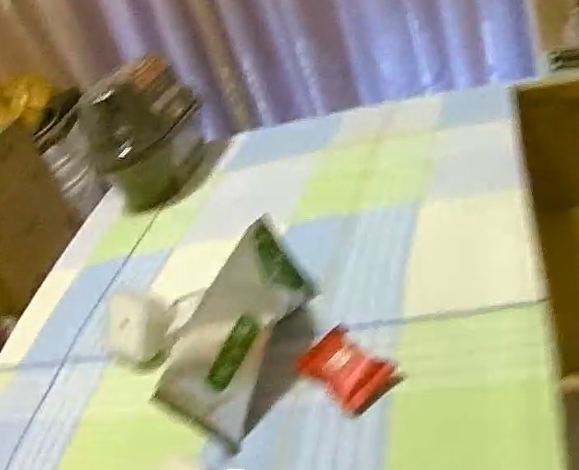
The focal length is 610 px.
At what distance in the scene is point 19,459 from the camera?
51.6 centimetres

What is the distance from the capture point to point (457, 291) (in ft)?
1.62

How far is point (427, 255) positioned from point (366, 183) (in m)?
0.17

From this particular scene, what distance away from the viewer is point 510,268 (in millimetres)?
492

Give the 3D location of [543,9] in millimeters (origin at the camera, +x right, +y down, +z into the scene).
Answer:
(260, -254, 600)

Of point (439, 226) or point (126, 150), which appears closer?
point (439, 226)

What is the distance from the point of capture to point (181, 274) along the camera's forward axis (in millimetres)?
671

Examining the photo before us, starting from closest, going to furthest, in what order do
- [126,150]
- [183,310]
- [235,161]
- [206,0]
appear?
[183,310] → [126,150] → [235,161] → [206,0]

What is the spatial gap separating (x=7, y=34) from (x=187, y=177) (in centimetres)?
143.7

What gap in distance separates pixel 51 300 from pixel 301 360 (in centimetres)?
41.7

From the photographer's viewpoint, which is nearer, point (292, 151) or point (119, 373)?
point (119, 373)

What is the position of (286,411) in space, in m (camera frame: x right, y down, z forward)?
(-0.004, 0.131, 0.449)

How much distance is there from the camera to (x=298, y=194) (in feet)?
2.38

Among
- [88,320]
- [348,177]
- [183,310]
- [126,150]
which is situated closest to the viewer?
[183,310]

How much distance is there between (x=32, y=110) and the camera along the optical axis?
1.69 metres

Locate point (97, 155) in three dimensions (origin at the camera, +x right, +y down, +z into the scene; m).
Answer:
(-0.256, -0.109, 0.790)

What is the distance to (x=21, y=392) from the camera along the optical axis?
23.86 inches

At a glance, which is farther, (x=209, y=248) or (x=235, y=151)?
(x=235, y=151)

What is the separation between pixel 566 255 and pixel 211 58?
1.42m

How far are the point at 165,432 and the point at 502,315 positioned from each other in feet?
0.93

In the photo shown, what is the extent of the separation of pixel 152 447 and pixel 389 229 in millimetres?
303

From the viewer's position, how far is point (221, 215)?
0.75 meters

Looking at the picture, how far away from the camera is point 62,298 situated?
73.6 cm
